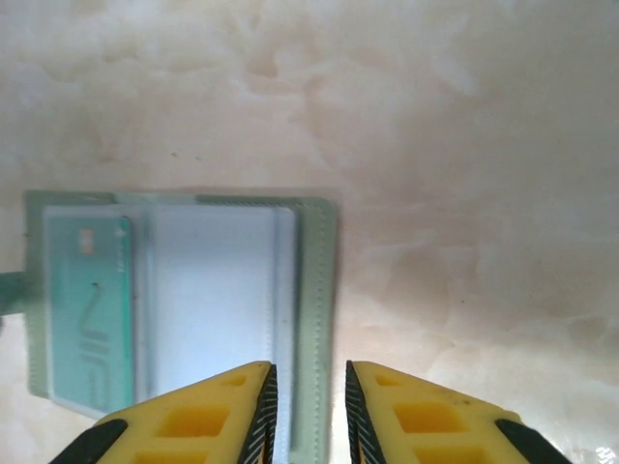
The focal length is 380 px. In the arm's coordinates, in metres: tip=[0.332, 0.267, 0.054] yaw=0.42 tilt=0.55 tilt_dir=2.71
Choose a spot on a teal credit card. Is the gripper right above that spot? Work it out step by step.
Teal credit card: at (87, 246)
Spot straight below the gripper: (358, 330)
Offset right in the image ≈ -0.127 m
Offset up in the image ≈ 0.028 m
Image right, in the arm's axes = (cos(yaw), sin(yaw)) = (cos(0.42), sin(0.42)) = (0.913, 0.408)
Image up, in the arm's axes = (-sin(yaw), cos(yaw)) = (-0.408, 0.913)
Move = offset right · image right + offset up · image up = -0.127 · (0.913, 0.408) + 0.028 · (-0.408, 0.913) = (-0.127, -0.026) m
Goal = tip + move = (0.332, 0.267) + (-0.127, -0.026) = (0.205, 0.241) m
Length of the move = √((-0.127)² + (-0.026)²) = 0.130 m
Lined up (within 0.02 m)? 0.130 ≥ 0.02, so no
